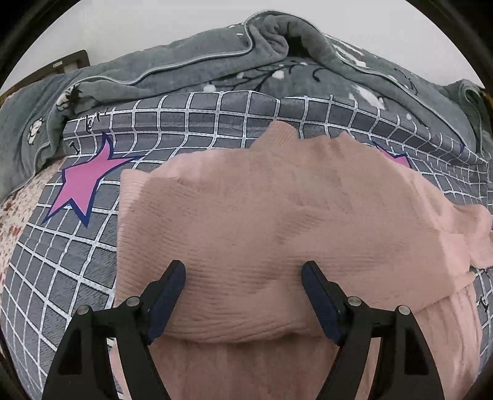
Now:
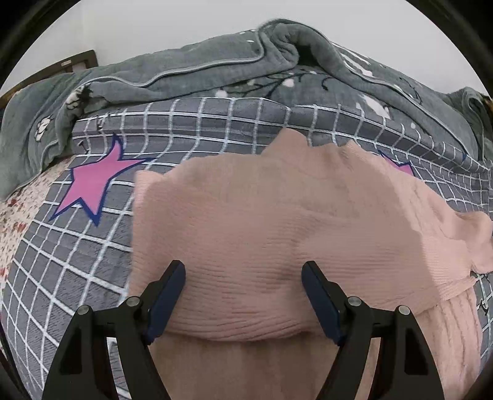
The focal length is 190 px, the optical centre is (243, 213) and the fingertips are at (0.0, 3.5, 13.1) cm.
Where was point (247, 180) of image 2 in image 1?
[237, 174]
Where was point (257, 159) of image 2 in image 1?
[246, 153]
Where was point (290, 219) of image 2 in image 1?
[284, 214]
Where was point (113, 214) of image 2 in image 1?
[101, 214]
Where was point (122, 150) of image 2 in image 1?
[112, 149]
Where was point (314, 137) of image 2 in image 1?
[305, 129]
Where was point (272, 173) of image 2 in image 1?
[262, 167]
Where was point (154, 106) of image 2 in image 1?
[142, 103]
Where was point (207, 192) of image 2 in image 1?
[197, 188]
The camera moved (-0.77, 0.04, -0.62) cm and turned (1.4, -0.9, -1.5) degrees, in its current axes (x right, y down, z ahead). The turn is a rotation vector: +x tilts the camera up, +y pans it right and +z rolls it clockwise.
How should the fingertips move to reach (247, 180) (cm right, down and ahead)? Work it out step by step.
Same point in image 1: (237, 174)
Lens distortion: small
With the camera's turn undone = (237, 174) rotated by (-1.4, 0.9, 1.5) degrees = (241, 179)
Disparity in x = 241 - 247 = -6 px, too small to triangulate
Estimated depth ~ 18.7 cm
Right of the camera ~ 0.4 cm
Down from the camera ~ -3.4 cm
Offset = (right, down, depth) - fingertips = (0.4, -3.4, 18.7) - (0.0, 3.5, 13.1) = (0.4, -6.9, 5.6) cm
Would the fingertips close on that exact spot? no
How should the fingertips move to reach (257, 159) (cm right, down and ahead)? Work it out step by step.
Same point in image 1: (246, 153)
Lens distortion: small
With the camera's turn undone = (246, 153) rotated by (-1.4, 0.9, 1.5) degrees = (250, 158)
Disparity in x = 250 - 257 = -7 px, too small to triangulate
Estimated depth ~ 21.4 cm
Right of the camera ~ 1.6 cm
Down from the camera ~ -6.3 cm
Offset = (right, down, depth) - fingertips = (1.6, -6.3, 21.4) - (0.0, 3.5, 13.1) = (1.6, -9.8, 8.3) cm
Would the fingertips close on that exact spot? no
